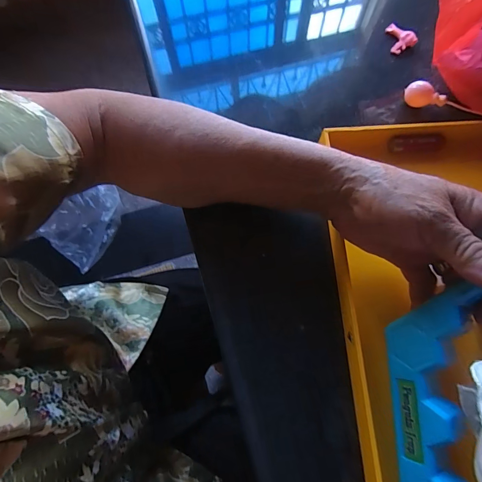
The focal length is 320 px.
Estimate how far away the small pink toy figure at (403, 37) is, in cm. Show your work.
Edge pixels: (385, 33), (415, 33)
Real size ~ 3.1 cm
Size in the image = 415 - 385 = 30 px
Depth = focal length * real size / size in the image = 320 * 3.1 / 30 = 33.1 cm
